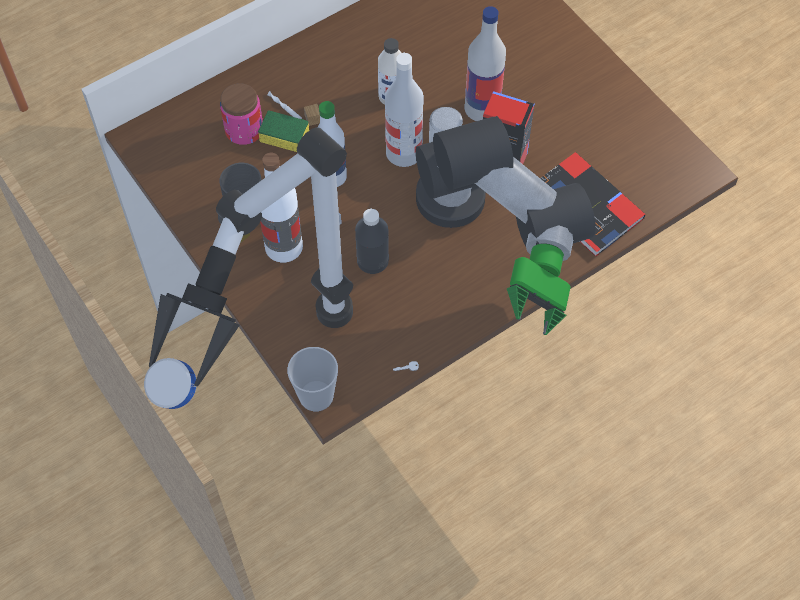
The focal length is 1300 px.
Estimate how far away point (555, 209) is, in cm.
238.8
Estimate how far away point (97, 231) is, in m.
3.70
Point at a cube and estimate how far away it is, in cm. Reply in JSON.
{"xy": [312, 114], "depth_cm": 274.2}
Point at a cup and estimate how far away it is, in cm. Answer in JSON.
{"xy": [313, 377], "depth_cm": 245.8}
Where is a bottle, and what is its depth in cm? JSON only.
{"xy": [281, 221], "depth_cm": 247.0}
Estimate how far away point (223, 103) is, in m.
2.65
